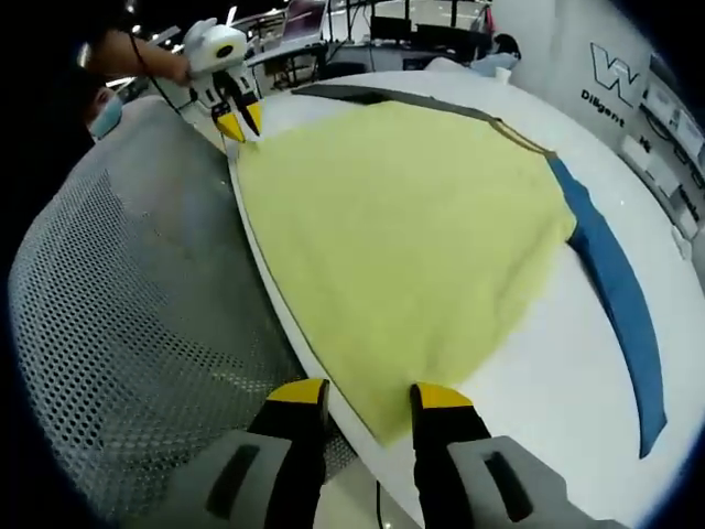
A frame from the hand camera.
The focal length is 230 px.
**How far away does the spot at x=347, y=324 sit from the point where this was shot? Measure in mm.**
141 mm

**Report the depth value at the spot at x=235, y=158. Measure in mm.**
264 mm

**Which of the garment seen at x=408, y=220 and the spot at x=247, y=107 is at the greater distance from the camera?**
the spot at x=247, y=107

